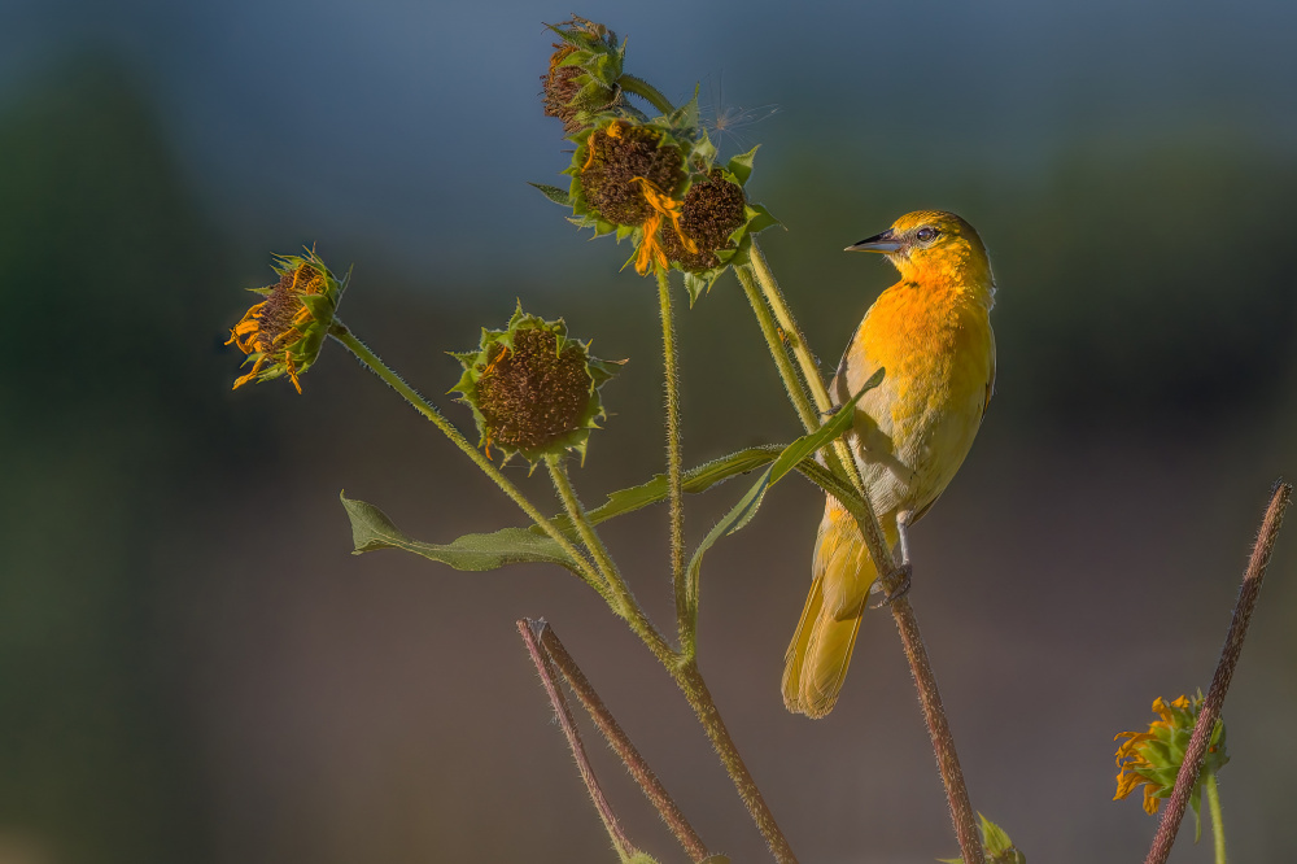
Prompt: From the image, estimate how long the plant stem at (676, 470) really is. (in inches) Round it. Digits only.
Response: 5

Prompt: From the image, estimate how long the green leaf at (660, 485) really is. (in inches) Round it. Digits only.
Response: 4

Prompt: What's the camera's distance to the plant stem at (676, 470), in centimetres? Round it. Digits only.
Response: 44

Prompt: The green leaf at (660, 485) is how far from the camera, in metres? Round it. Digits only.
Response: 0.49

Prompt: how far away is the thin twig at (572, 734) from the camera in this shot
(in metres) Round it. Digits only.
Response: 0.47

